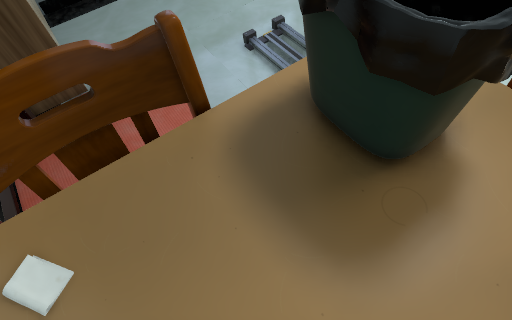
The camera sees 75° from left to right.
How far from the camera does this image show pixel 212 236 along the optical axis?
425 millimetres

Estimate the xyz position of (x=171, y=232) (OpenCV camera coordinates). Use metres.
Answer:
(-0.110, 0.094, 0.433)

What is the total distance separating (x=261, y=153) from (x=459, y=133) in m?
0.287

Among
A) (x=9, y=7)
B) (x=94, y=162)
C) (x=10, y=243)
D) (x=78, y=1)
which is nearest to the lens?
(x=10, y=243)

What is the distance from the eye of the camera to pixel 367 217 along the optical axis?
419mm

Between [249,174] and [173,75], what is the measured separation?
0.199 metres

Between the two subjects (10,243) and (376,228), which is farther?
(10,243)

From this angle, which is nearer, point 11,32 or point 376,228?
point 376,228

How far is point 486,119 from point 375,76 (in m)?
0.250

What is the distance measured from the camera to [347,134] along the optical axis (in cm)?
48.7

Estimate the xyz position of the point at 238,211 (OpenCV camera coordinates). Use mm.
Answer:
(-23, 68, 441)

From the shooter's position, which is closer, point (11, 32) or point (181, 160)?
point (181, 160)

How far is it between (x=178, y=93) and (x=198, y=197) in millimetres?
185

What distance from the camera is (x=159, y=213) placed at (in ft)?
1.479

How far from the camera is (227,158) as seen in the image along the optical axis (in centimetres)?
49.3

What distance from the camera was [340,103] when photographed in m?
0.451

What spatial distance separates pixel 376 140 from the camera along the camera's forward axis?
0.436 meters

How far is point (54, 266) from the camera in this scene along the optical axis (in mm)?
420

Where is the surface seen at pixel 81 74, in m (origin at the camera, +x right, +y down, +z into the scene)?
(-0.248, -0.122, 0.473)

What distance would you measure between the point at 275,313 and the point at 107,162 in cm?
37.9

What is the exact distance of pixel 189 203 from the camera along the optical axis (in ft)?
1.494

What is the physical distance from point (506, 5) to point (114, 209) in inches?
21.05

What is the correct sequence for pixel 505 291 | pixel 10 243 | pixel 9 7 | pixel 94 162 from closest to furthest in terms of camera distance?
pixel 505 291 < pixel 10 243 < pixel 94 162 < pixel 9 7
